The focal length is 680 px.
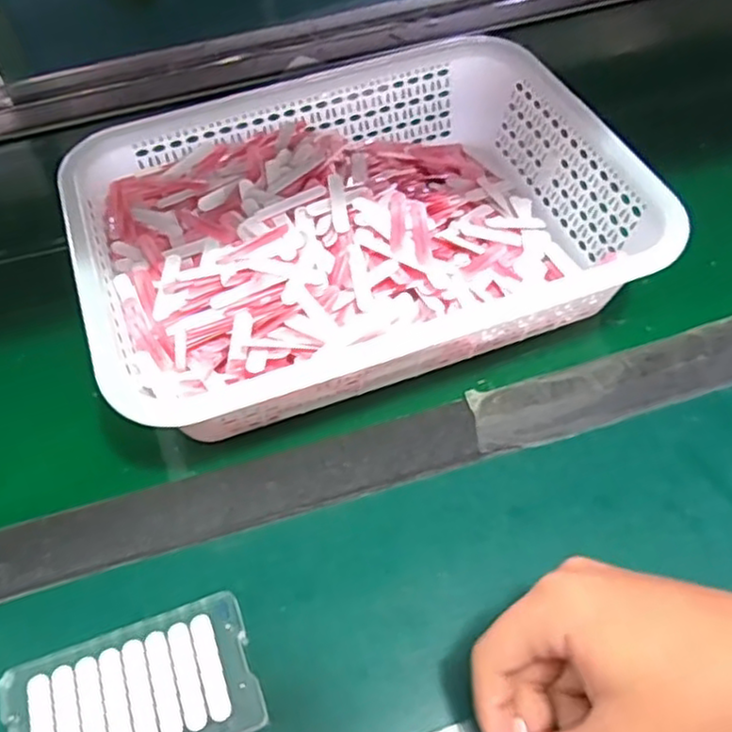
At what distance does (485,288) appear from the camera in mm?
474

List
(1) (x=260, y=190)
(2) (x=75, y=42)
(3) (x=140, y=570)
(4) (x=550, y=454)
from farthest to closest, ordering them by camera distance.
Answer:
(2) (x=75, y=42), (1) (x=260, y=190), (4) (x=550, y=454), (3) (x=140, y=570)

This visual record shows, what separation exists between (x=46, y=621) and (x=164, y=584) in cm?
6.5

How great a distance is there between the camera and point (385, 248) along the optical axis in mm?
433

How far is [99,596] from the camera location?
37.1 centimetres

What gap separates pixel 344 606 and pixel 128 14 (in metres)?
2.179

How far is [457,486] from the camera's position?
40.0cm

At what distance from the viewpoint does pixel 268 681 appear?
33.8cm

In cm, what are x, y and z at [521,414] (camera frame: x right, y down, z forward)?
(9.7, 3.1, 43.0)

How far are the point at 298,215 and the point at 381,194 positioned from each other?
5.9cm

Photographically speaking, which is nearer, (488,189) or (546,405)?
(546,405)

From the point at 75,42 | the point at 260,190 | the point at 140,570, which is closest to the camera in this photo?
the point at 140,570

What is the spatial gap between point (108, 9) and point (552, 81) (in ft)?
6.387

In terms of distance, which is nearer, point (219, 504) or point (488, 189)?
point (219, 504)

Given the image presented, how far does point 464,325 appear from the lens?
434mm

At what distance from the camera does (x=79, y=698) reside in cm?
33.0

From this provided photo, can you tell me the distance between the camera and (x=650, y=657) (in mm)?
254

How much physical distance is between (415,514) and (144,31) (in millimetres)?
2161

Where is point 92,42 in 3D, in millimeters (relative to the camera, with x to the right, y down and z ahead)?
(-819, -968, 2030)

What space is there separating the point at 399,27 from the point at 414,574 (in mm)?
553

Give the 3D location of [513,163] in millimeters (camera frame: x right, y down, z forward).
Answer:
(119, -163, 556)

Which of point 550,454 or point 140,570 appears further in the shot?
point 550,454

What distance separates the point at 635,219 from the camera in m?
0.452
